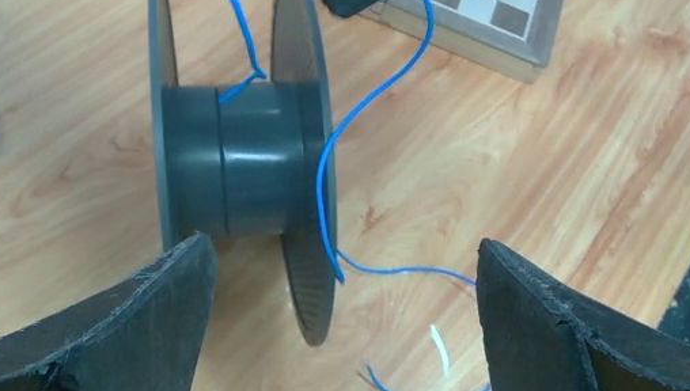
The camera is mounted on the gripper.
camera distance difference point column 273, row 164 vs point column 95, row 331 (centimetres): 18.5
camera distance difference point column 121, row 259 vs point column 321, row 128 (centimetres): 15.6
distance camera to point column 347, row 65 (centimetres): 47.8
point column 668, row 136 camera distance (centimetres): 50.0
point column 408, row 120 depth value (centimetres): 46.4
